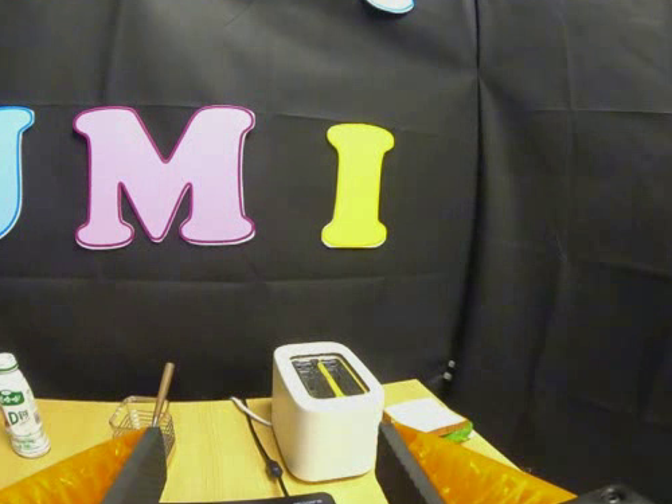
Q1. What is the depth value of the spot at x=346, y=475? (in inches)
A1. 21.7 inches

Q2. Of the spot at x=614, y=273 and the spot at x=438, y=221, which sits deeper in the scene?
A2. the spot at x=438, y=221

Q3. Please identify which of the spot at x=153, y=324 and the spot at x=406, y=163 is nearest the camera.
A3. the spot at x=153, y=324

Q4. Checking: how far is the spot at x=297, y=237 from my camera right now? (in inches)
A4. 37.9 inches

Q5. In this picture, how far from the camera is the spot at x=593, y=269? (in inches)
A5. 35.3 inches

